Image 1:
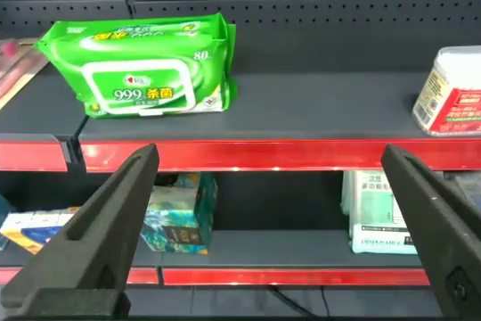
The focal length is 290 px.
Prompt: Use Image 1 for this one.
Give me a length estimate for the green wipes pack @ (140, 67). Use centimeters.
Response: 18.8 centimeters

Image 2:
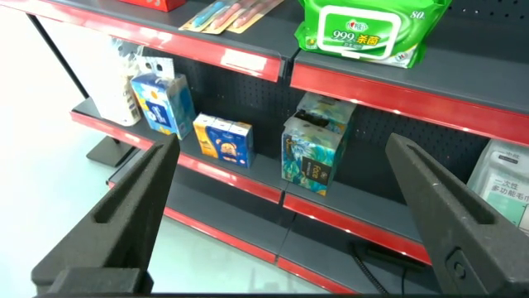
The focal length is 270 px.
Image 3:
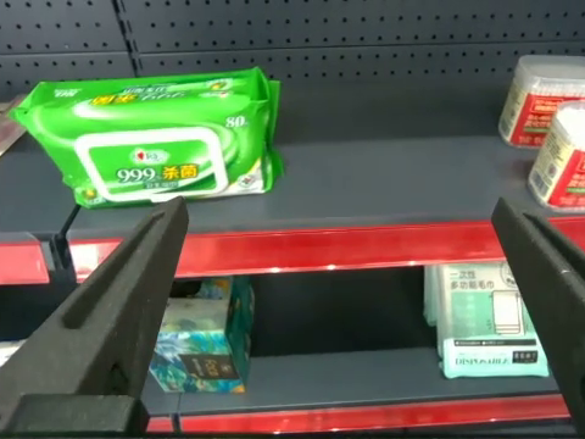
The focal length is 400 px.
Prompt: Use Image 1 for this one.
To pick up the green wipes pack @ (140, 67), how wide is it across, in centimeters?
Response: 10.8 centimeters

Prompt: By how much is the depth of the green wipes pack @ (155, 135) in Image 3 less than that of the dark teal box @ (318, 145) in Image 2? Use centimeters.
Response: 28.3 centimeters

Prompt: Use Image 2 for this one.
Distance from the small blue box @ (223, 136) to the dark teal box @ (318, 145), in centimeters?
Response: 25.7 centimeters

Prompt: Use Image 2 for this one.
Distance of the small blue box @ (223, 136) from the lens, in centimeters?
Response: 71.6 centimeters

